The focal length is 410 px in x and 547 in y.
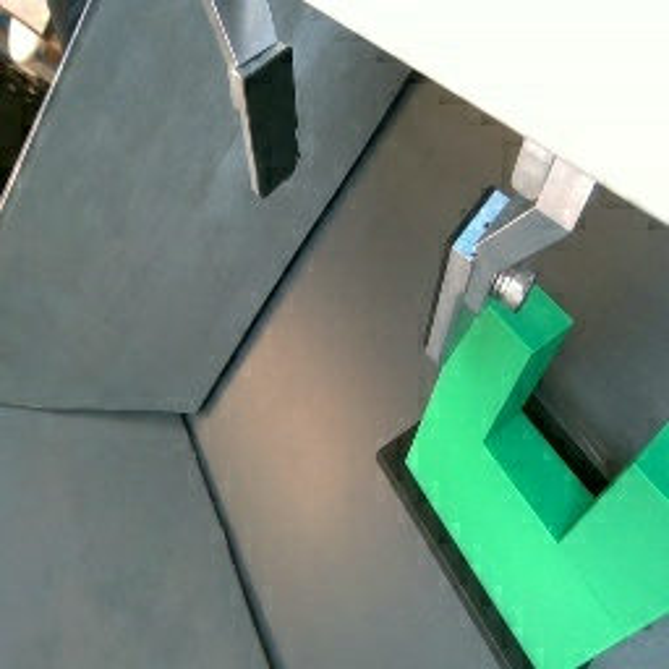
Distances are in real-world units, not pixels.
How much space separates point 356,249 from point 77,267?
237 mm

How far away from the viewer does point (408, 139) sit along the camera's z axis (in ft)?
0.998

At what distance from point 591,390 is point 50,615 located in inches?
14.65

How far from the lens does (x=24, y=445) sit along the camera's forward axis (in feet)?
1.167

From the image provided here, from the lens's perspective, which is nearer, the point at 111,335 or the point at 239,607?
the point at 239,607

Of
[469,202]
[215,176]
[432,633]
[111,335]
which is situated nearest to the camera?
[432,633]

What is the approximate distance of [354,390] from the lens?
0.296 metres

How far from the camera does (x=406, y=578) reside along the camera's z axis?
0.254 m

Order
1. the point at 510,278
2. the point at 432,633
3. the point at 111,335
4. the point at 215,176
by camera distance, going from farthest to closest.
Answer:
the point at 111,335, the point at 215,176, the point at 432,633, the point at 510,278

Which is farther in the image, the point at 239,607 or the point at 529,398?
the point at 239,607

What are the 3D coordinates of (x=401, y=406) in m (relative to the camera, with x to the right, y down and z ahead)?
(0.050, 0.036, 0.274)

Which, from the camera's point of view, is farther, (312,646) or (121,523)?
(121,523)

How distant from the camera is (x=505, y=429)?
0.615 ft

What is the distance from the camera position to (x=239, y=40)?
0.127 metres

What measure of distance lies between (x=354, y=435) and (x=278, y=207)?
0.148 m

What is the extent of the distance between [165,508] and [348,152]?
264 millimetres

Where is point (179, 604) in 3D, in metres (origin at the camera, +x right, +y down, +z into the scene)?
(-0.111, 0.152, 0.302)

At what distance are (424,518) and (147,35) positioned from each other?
1.049ft

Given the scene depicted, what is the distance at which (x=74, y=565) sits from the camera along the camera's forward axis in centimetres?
30.8

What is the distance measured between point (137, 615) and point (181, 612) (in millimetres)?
31

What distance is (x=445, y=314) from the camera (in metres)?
0.136

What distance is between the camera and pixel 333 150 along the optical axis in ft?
1.041

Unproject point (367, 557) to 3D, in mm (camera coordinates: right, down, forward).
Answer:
(27, 111, 270)
